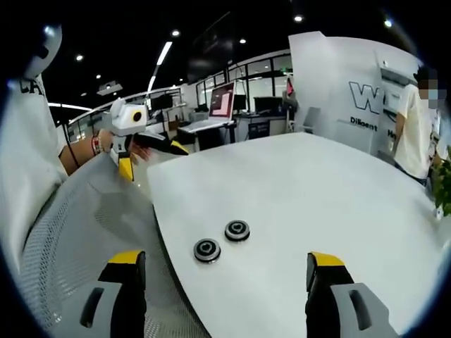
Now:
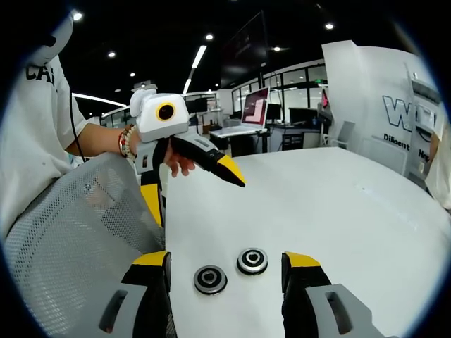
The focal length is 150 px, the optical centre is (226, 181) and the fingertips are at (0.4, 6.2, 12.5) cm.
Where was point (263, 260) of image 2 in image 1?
[245, 229]
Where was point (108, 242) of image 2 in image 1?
[111, 234]
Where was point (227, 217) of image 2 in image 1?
[209, 199]
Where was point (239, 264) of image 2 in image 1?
[227, 233]
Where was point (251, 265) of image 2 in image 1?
[237, 232]
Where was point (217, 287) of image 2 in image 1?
[213, 255]
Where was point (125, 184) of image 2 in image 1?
[115, 182]
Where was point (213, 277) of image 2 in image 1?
[209, 247]
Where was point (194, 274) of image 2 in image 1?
[193, 247]
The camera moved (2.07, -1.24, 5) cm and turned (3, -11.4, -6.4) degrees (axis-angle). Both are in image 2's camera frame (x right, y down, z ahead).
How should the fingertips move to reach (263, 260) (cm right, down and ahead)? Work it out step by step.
Same point in image 1: (245, 229)
Lens distortion: too large to triangulate
Depth ~ 18.1 cm
Right of the camera ~ 5.0 cm
Down from the camera ~ 10.9 cm
From the fingertips = (right, down, depth) - fingertips = (5.0, 10.9, 18.1) - (0.4, 6.2, 12.5) = (4.6, 4.7, 5.6) cm
Between the fingers? no
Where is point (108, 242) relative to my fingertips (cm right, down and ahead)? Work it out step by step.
Same point in image 1: (111, 234)
Lens distortion: too large to triangulate
Depth ~ 16.1 cm
Right of the camera ~ -18.1 cm
Down from the camera ~ 9.4 cm
From the fingertips = (right, down, depth) - fingertips = (-18.1, 9.4, 16.1) - (0.4, 6.2, 12.5) = (-18.5, 3.2, 3.6) cm
Between the fingers? no
